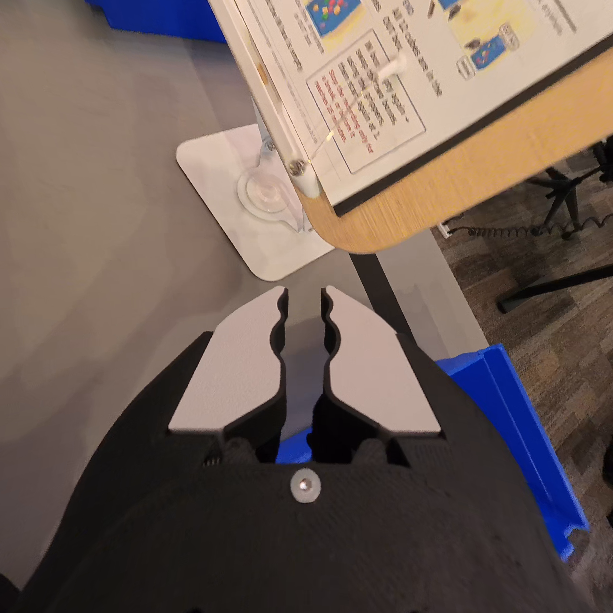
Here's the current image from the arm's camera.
Please verify whether the lens is less than 100 mm from point 355,183.
No

Looking at this photo, what's the depth of point 436,114 in mm? Tell me briefly.
About 163 mm.

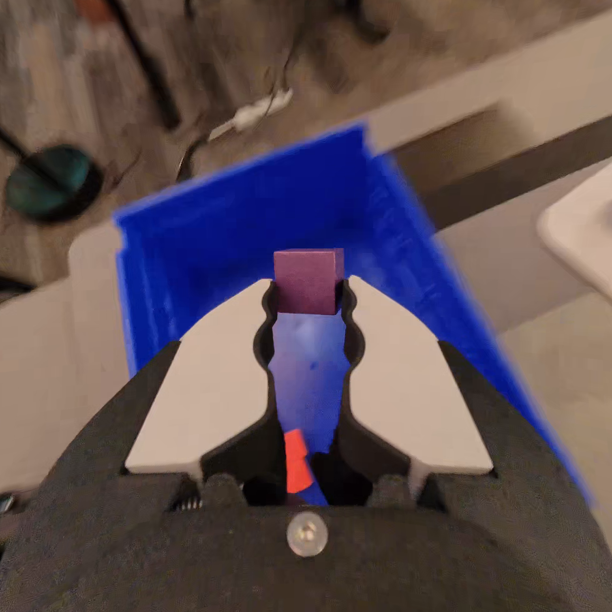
Please verify whether the lens is less than 250 mm from point 518,236.
No

Looking at this photo, what's the depth of point 159,18 in mm? Tell me briefly.
About 1834 mm.

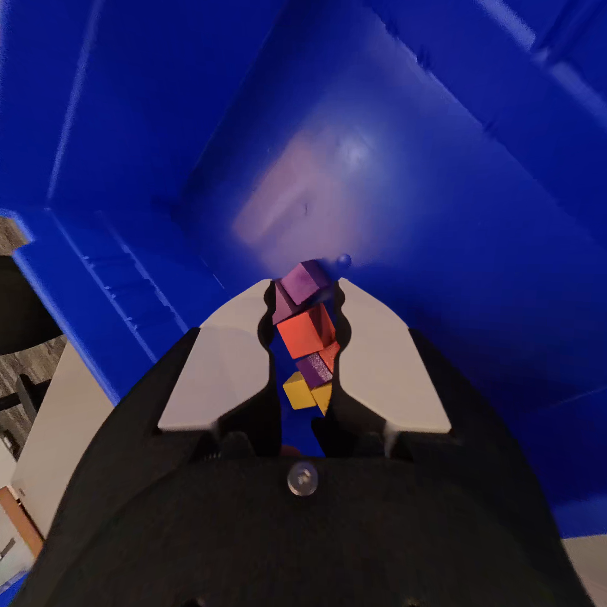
Please verify whether the lens is less than 400 mm from point 306,389.
Yes

Looking at this photo, what's the depth of point 82,46 in mm? Tell me briefly.
About 110 mm.

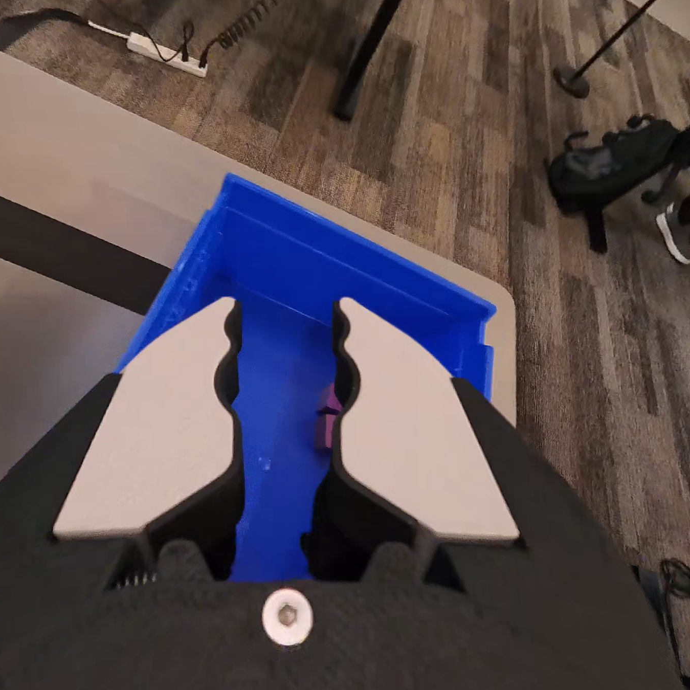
Please verify whether the lens is less than 1200 mm from point 555,72.
No

Looking at this photo, what's the depth of point 357,86 in mm? Tell me briefly.
About 1664 mm.

